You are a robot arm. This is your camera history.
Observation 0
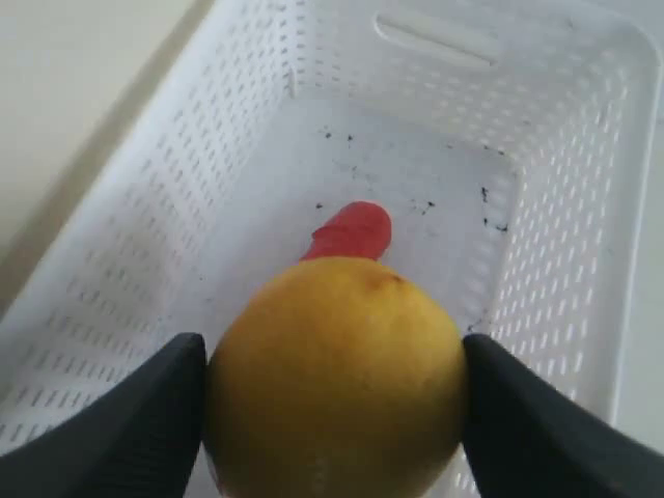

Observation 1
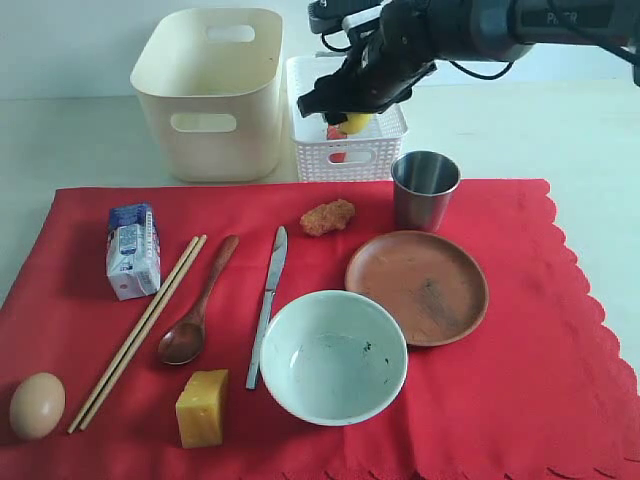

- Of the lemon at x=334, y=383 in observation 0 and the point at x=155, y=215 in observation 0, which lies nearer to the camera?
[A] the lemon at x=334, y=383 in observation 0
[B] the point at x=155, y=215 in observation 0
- A
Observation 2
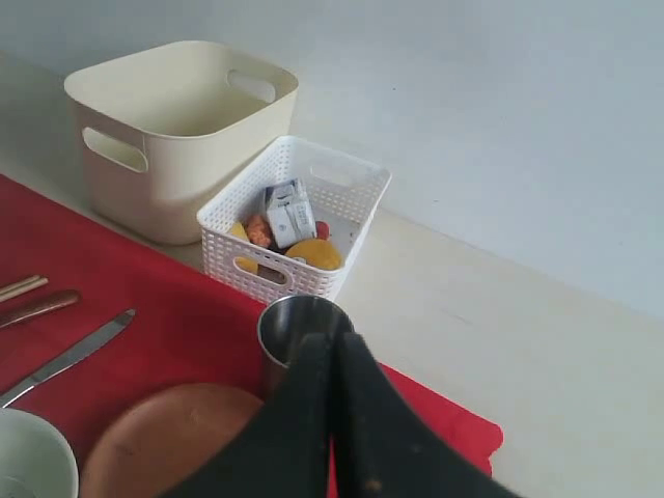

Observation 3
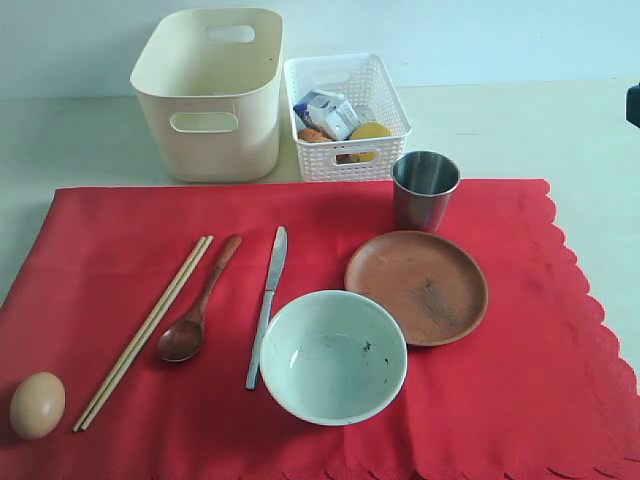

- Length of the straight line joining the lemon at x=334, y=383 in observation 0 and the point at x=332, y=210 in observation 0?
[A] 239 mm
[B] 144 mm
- B
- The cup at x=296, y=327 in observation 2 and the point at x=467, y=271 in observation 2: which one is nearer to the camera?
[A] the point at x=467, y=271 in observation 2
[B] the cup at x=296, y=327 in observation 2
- B
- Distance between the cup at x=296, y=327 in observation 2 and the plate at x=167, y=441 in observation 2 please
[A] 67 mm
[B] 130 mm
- B
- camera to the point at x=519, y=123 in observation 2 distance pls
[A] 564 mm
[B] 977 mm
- A
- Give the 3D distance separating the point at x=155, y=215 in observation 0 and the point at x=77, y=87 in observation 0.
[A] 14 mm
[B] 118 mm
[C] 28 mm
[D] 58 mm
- B
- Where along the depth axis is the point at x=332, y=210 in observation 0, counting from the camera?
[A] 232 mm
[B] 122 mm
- A
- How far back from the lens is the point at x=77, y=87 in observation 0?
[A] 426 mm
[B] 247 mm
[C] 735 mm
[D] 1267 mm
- B
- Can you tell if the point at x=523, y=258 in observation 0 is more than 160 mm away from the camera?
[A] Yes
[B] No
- A
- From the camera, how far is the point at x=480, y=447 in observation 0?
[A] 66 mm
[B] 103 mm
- B
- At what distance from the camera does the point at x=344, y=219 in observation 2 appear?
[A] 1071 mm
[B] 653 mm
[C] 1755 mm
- B
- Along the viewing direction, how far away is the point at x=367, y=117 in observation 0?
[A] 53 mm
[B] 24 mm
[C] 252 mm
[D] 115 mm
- C
